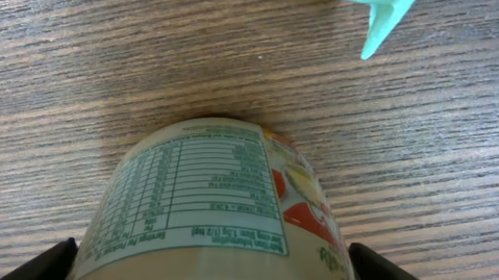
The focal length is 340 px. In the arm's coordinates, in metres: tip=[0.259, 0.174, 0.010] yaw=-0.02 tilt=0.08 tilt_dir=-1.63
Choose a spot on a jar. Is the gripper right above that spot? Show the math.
Jar: pixel (215, 198)
Where the gripper would land: (211, 204)
Offset right in the picture: about 0.001 m
Offset up in the picture: about 0.032 m
Picture right, in the arm's axes = (cos(yaw), sin(yaw)) = (cos(-0.02), sin(-0.02)) = (1.000, -0.020)
Picture up, in the arm's axes = (-sin(yaw), cos(yaw)) = (0.020, 1.000)
Move = offset right * picture right + offset up * picture up = 0.001 * (1.000, -0.020) + 0.032 * (0.020, 1.000) = (0.002, 0.032) m
Target = tip + move = (0.259, 0.174) + (0.002, 0.032) = (0.261, 0.206) m
Length of the move = sqrt(0.002^2 + 0.032^2) = 0.032 m
Lined up (within 0.02 m)? 0.032 >= 0.02, so no
